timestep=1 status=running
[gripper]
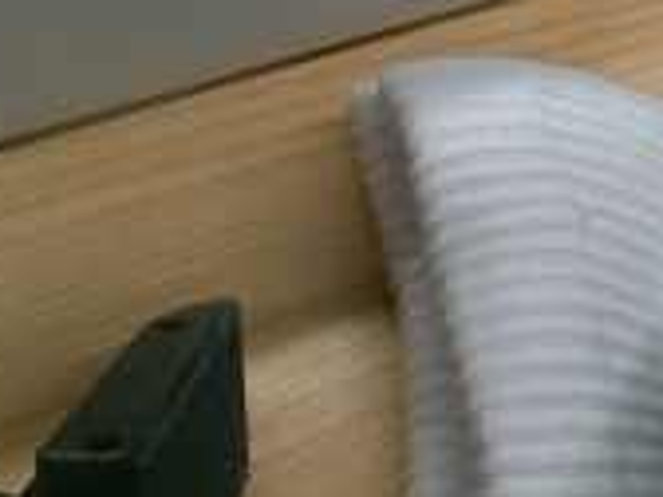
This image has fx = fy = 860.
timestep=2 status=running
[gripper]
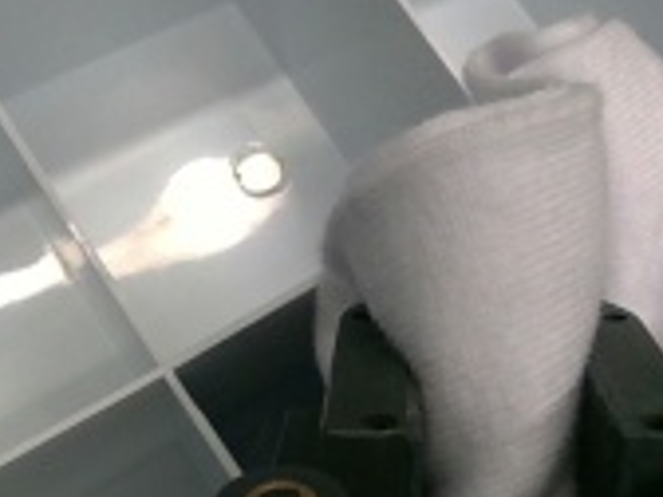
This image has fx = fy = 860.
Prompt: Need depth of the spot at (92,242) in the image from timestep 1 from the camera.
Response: 16.1 cm.

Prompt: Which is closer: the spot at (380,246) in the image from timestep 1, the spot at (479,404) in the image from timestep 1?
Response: The spot at (479,404) in the image from timestep 1.

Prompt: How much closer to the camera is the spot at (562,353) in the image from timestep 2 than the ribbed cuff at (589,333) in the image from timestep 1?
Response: 5.5 cm.

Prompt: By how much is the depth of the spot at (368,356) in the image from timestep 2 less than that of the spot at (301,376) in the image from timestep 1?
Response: 6.8 cm.

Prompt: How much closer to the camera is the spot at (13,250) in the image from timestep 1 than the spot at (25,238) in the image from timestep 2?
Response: 10.6 cm.

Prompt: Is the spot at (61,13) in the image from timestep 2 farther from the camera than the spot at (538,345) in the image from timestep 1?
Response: Yep.

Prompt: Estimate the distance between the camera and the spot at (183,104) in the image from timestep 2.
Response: 28.1 cm.

